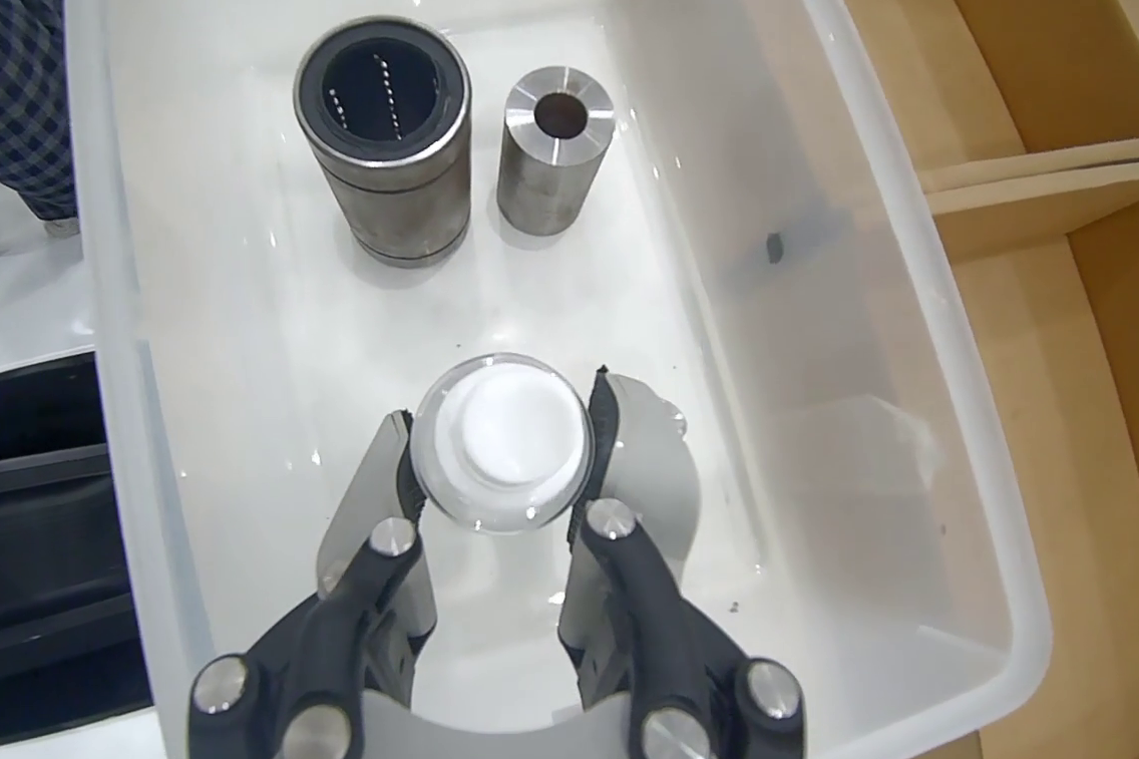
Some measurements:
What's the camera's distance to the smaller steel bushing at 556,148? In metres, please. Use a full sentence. From the viewpoint of this photo, the smaller steel bushing at 556,148 is 0.160 m away.
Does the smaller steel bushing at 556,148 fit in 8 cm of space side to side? Yep.
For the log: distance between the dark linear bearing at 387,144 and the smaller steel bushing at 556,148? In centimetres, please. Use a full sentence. In the real scene, the dark linear bearing at 387,144 and the smaller steel bushing at 556,148 are separated by 5.7 cm, point to point.
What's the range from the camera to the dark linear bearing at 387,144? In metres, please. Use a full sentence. The distance between the lens and the dark linear bearing at 387,144 is 0.137 m.
